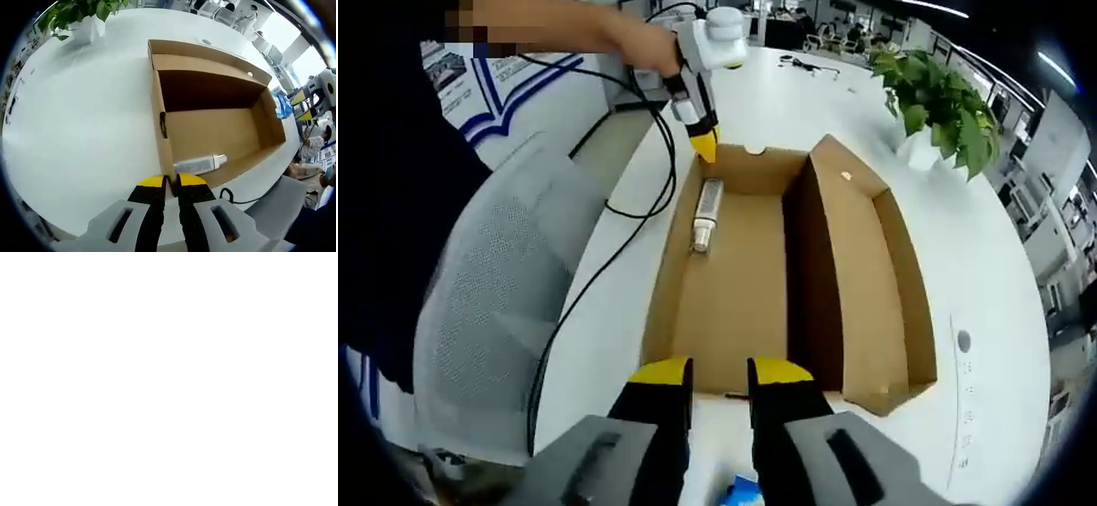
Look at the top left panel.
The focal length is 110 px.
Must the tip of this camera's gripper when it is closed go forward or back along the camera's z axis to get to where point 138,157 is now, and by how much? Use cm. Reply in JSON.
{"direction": "forward", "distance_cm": 5.4}

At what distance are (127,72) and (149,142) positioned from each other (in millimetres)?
173

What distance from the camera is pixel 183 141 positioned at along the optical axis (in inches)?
7.78

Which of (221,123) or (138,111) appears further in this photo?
(221,123)

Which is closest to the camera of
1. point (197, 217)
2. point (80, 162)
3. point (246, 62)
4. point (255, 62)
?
point (197, 217)

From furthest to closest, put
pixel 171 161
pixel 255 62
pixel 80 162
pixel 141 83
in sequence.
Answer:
pixel 255 62 > pixel 141 83 > pixel 80 162 > pixel 171 161

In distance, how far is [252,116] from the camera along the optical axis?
0.263 meters

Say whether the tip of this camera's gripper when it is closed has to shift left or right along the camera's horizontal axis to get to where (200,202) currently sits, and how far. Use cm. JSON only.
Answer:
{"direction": "right", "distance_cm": 2.1}

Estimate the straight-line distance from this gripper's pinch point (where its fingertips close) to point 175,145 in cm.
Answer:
7.0

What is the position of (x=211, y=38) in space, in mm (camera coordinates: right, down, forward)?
(187, -412, 384)

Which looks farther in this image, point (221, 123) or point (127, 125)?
point (221, 123)

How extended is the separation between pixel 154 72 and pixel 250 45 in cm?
98.7

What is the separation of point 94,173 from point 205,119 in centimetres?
24.2

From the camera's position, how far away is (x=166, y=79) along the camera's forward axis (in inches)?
5.82

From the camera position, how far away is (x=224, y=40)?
0.423m

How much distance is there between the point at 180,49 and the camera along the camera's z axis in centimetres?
24.1

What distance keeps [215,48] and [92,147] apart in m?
0.517

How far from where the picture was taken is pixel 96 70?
0.214 m

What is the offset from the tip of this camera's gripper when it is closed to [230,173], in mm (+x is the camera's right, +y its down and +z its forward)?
(83, 17, 3)

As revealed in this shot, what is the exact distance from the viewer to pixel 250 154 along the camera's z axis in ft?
0.706

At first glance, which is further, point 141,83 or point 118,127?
point 141,83

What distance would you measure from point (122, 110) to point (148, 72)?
0.365 ft

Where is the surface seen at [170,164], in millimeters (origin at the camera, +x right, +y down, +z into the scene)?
(-2, 36, 99)

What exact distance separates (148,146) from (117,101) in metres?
0.110

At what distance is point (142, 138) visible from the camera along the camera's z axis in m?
0.190

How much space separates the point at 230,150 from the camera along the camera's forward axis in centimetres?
21.3

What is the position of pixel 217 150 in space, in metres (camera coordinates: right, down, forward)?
(0.093, 0.052, 0.207)
